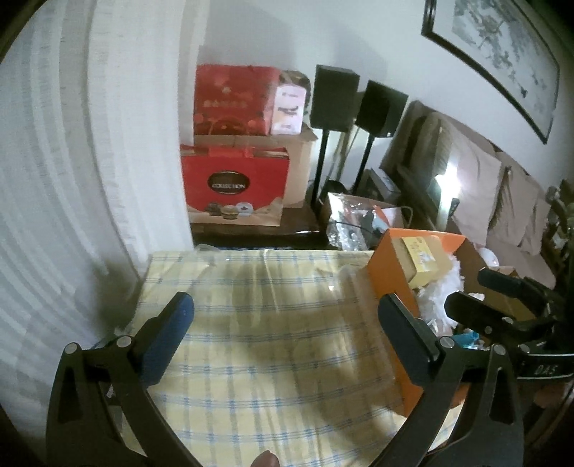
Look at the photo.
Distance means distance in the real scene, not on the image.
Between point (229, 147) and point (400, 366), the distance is 619 mm.
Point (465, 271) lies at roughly 363 mm from the camera.
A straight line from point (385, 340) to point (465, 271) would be 268 mm long.
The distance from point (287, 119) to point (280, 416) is 700 mm.
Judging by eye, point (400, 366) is 244 mm from the camera.
